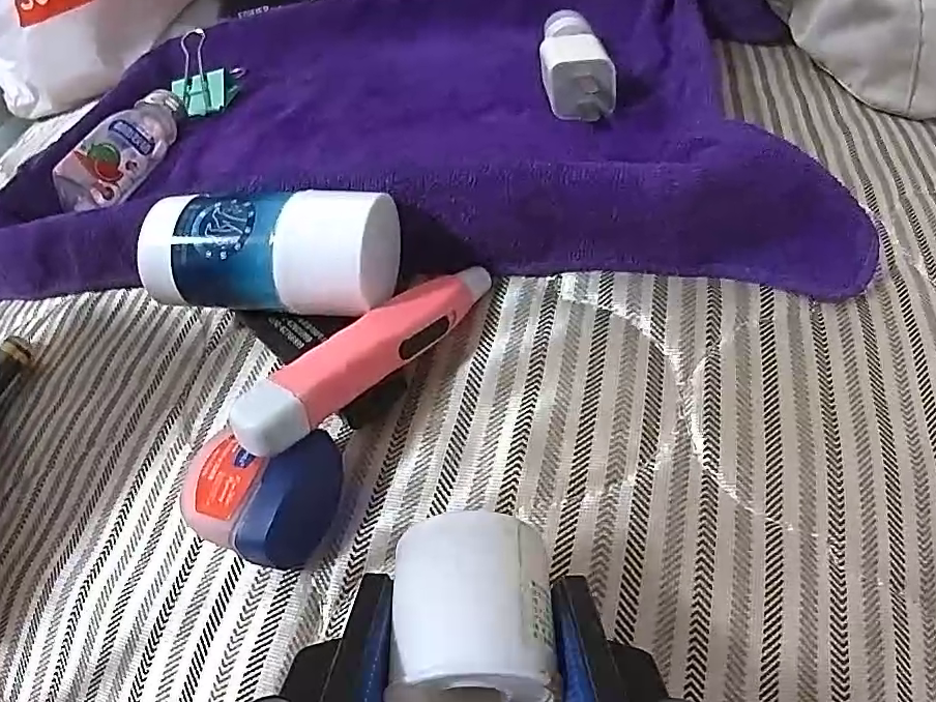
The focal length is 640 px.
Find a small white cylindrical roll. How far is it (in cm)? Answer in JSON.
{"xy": [471, 607], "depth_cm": 9.8}
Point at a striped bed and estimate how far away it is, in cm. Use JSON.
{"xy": [928, 503], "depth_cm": 12.7}
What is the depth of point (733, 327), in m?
0.17
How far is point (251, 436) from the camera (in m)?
0.14
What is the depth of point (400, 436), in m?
0.17
